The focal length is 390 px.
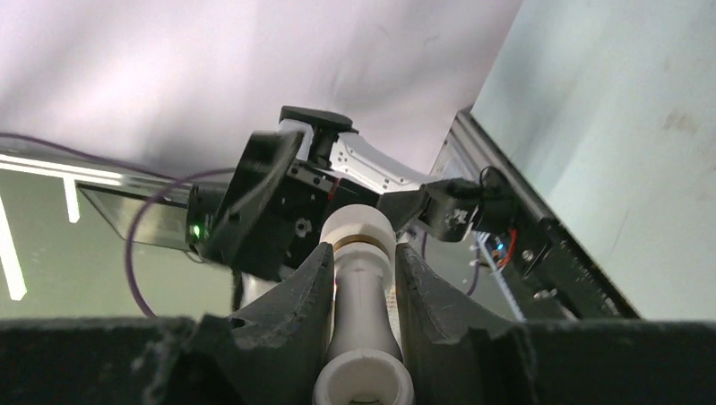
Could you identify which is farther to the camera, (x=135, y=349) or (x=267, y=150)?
(x=267, y=150)

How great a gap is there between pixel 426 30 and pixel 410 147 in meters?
0.247

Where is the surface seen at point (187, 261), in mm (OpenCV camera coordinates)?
(-484, 167, 1104)

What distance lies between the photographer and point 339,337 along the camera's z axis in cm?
10.3

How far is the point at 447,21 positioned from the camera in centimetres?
71.0

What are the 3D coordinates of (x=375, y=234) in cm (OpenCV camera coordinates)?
(0.7, 1.3, 15.4)

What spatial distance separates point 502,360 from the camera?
0.035 metres

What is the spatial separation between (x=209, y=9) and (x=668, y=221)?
0.719 m

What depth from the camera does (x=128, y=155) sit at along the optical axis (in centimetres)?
80.2

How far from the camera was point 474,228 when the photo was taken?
0.560 meters

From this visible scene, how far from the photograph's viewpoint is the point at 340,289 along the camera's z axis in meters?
0.127

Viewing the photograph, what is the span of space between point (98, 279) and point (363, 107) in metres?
0.830

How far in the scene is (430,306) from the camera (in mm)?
83

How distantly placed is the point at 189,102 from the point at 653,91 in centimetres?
73.5

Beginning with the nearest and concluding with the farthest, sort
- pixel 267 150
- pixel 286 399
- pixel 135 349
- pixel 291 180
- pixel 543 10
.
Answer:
pixel 135 349 → pixel 286 399 → pixel 267 150 → pixel 291 180 → pixel 543 10

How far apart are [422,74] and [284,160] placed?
1.980ft

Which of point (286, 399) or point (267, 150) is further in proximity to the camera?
point (267, 150)

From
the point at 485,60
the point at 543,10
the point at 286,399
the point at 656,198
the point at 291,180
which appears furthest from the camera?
the point at 485,60

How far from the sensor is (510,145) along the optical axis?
0.627 meters

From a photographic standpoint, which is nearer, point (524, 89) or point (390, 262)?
point (390, 262)

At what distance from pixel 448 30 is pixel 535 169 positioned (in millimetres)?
333

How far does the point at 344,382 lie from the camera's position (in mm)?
88

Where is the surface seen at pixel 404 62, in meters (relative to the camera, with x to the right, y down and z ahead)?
(0.091, -0.273, 0.748)
